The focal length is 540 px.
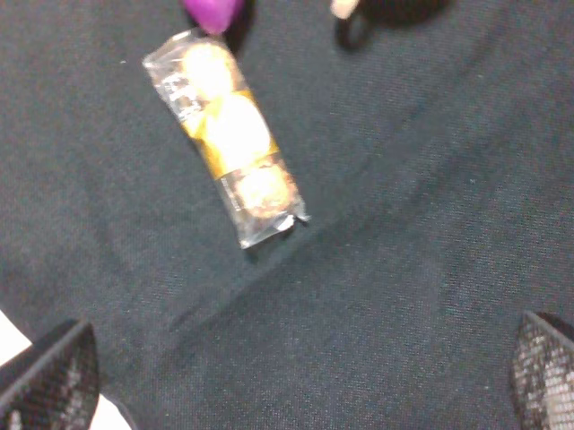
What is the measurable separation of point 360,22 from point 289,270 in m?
0.167

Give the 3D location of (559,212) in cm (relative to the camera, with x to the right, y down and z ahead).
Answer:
(18.1, -0.2, 36.9)

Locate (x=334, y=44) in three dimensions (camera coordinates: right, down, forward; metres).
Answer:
(0.029, -0.111, 0.354)

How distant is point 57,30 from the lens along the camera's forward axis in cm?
34.8

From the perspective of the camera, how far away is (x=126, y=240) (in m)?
0.359

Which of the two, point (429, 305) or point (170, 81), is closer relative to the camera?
point (170, 81)

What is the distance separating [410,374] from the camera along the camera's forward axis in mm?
374

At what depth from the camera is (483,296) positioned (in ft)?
1.220

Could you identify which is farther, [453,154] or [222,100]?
[453,154]

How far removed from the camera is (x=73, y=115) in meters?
0.353

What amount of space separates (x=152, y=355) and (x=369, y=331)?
145 mm

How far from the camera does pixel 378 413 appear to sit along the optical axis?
376 millimetres

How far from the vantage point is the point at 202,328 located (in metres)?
0.364

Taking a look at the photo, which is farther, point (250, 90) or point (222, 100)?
point (250, 90)

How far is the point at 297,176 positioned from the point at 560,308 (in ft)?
0.658

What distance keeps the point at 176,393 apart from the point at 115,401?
0.040m

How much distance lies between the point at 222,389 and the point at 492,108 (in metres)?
0.258

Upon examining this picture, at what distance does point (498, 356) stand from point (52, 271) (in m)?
0.303

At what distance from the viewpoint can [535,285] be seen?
0.373 m

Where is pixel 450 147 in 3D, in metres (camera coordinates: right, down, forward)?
(0.106, -0.045, 0.360)

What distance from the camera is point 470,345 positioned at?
1.229 ft
